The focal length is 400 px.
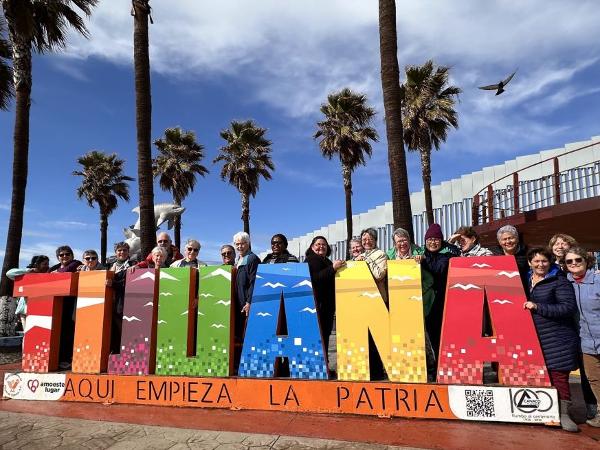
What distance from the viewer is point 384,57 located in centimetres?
785

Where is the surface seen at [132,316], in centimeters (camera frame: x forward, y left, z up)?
(454, 192, -105)

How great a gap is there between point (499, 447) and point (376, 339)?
4.30 ft

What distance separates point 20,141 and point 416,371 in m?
11.0

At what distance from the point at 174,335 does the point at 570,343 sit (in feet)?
12.8

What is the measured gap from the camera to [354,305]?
13.5ft

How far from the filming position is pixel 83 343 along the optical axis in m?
4.64

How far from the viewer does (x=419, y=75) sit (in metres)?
19.6

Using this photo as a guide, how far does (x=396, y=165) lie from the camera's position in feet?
25.3

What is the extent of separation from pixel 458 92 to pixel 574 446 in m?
19.5

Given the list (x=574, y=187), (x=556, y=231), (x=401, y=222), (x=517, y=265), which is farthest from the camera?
(x=574, y=187)

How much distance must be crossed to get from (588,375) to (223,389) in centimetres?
340

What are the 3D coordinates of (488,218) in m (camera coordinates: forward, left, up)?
(12.40, -5.79, 0.19)

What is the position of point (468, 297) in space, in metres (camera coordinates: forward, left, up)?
(3.87, -1.62, -0.69)

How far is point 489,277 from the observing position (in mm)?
3857

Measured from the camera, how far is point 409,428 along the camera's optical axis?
343 cm

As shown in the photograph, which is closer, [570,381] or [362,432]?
[362,432]

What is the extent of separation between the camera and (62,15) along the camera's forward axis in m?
11.2

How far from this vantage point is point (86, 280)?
4831mm

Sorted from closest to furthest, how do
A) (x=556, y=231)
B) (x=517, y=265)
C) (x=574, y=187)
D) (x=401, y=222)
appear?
(x=517, y=265) → (x=401, y=222) → (x=556, y=231) → (x=574, y=187)

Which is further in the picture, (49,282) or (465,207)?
(465,207)

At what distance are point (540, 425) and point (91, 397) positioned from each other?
452 centimetres

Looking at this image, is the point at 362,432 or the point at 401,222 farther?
the point at 401,222
